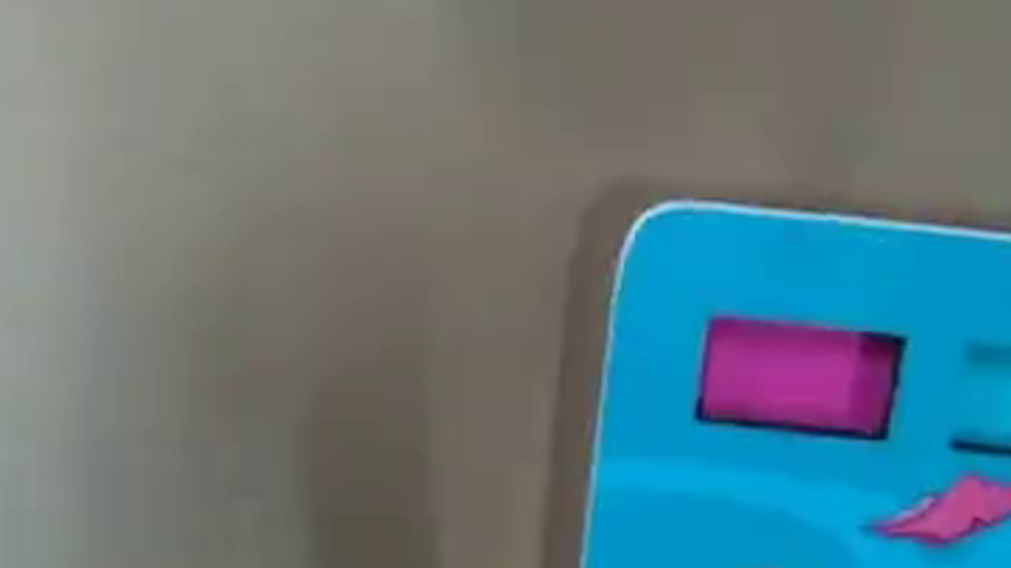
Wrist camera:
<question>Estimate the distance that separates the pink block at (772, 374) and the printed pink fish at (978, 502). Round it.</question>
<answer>0.03 m.</answer>
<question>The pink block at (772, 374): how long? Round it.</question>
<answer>0.02 m.</answer>
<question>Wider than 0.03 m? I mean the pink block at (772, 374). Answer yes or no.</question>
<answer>No.</answer>
